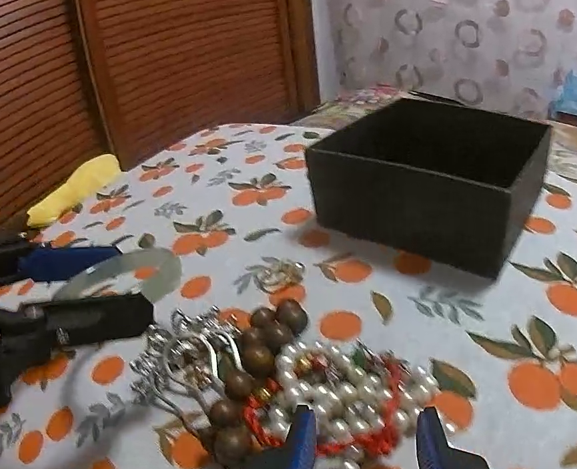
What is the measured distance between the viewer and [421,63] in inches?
79.22

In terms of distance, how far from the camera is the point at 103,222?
0.369m

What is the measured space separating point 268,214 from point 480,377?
19.5 cm

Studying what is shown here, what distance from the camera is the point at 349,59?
225.0 cm

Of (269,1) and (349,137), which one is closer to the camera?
(349,137)

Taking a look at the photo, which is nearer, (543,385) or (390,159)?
(543,385)

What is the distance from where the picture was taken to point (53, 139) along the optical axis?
0.834 meters

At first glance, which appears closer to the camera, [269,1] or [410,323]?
[410,323]

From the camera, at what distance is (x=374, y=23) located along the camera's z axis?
2.045 metres

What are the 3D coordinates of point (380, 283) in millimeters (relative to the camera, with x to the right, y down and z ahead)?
(50, 27, 221)

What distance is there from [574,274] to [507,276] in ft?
0.145

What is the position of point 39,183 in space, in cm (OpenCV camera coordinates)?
(-58.1, -14.7, 82.5)

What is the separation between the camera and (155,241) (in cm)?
31.3

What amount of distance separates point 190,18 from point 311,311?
1067 mm

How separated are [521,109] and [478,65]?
12.28 inches

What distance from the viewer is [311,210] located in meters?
0.301

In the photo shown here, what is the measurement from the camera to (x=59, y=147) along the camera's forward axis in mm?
851
